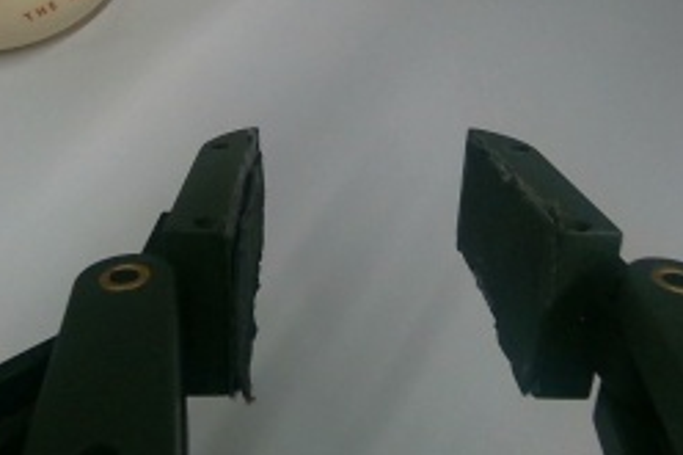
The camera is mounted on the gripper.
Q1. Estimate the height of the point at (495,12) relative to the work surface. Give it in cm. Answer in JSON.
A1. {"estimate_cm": 0.0}

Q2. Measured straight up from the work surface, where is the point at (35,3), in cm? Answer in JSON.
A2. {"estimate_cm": 2.5}

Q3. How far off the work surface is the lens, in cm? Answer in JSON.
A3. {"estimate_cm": 18.0}

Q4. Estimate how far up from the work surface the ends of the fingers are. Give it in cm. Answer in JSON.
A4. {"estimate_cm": 7.8}

